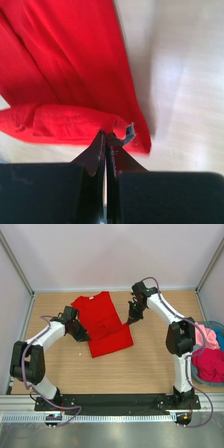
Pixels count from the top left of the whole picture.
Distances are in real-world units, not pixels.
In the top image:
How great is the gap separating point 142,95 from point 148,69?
0.034 meters

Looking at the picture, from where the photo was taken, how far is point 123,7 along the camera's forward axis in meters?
0.176

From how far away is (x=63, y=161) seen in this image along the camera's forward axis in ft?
1.339

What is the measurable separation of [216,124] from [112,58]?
144 mm

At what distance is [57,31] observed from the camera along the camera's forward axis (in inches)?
8.17

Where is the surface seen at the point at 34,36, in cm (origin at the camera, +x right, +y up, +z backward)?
(-9.5, 9.2, -22.1)

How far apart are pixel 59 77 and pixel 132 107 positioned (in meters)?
0.107

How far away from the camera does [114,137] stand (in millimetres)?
122

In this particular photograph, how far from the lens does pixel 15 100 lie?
0.986 feet

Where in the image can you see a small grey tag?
(129, 133)

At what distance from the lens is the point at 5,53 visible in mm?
258

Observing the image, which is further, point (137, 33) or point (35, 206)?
point (137, 33)

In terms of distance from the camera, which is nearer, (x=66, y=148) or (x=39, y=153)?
(x=66, y=148)

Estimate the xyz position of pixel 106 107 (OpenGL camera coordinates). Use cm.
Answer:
(-0.8, 0.6, -24.3)

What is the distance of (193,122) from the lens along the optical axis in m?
0.225

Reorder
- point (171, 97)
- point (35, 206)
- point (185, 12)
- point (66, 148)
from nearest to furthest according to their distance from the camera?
point (35, 206) → point (185, 12) → point (171, 97) → point (66, 148)

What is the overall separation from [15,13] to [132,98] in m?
0.177

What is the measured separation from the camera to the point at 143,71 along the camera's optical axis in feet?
0.684
